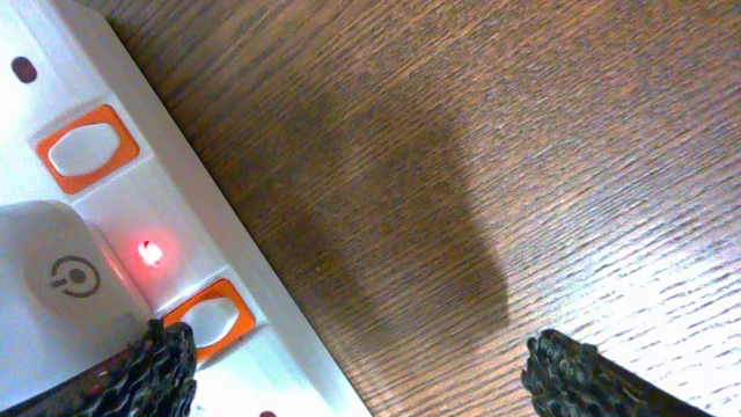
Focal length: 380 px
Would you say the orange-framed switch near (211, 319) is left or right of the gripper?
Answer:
Left
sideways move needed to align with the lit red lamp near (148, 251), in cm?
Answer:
5.6 centimeters to the left
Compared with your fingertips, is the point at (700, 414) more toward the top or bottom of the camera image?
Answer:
Bottom
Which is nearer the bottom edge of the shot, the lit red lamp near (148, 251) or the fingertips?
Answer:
The fingertips
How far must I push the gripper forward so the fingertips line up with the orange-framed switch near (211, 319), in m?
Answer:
0.006 meters
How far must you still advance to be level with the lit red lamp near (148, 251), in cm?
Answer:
1.1 centimeters
